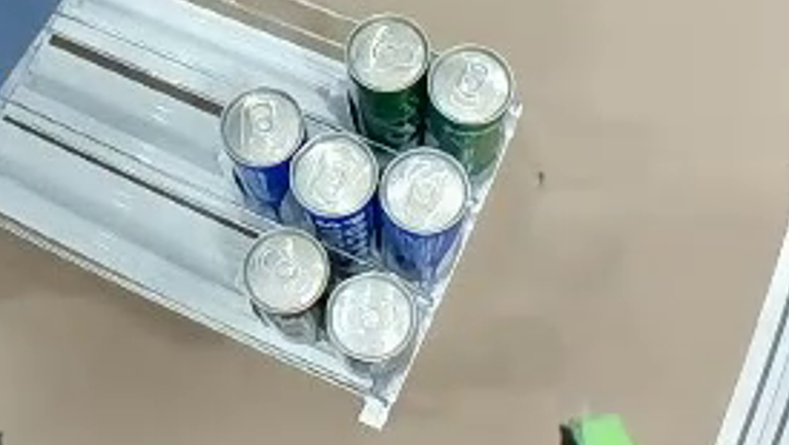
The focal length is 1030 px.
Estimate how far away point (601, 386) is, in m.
0.674
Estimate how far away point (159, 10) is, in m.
0.801
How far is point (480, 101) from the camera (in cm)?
60.4
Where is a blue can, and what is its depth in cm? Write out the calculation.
Location: (426, 185)
Edges: (383, 208), (464, 224)
Size in pixels = sqrt((464 - 383)^2 + (224 - 208)^2) = 83 px
Physical size: about 4.8 cm
Distance from the camera = focal length * physical size / size in pixels = 1030 * 4.8 / 83 = 59.6 cm
